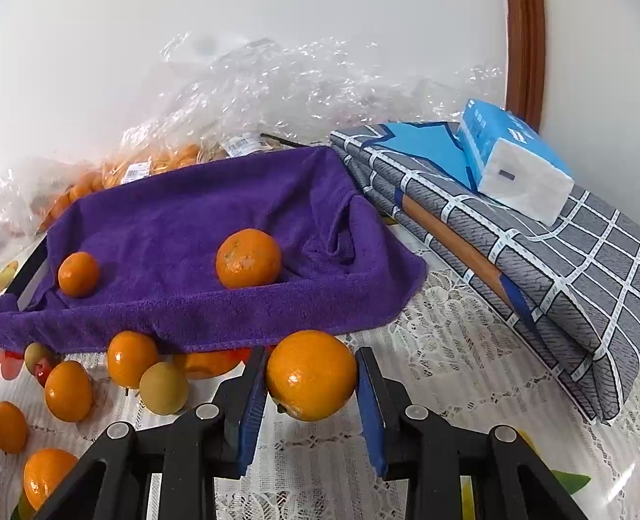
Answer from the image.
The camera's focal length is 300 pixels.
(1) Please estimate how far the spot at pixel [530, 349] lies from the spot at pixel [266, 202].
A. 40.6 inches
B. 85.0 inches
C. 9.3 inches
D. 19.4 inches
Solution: C
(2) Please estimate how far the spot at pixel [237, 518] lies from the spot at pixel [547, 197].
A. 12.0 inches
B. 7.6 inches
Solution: A
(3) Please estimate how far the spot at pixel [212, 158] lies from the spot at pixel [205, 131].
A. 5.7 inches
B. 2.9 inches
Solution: B
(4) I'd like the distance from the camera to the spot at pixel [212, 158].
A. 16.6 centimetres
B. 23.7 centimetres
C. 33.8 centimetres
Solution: C
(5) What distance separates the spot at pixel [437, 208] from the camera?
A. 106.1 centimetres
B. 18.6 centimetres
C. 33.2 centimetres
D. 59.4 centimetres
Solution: B
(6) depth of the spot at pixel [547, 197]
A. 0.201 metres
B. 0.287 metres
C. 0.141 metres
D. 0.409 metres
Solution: A
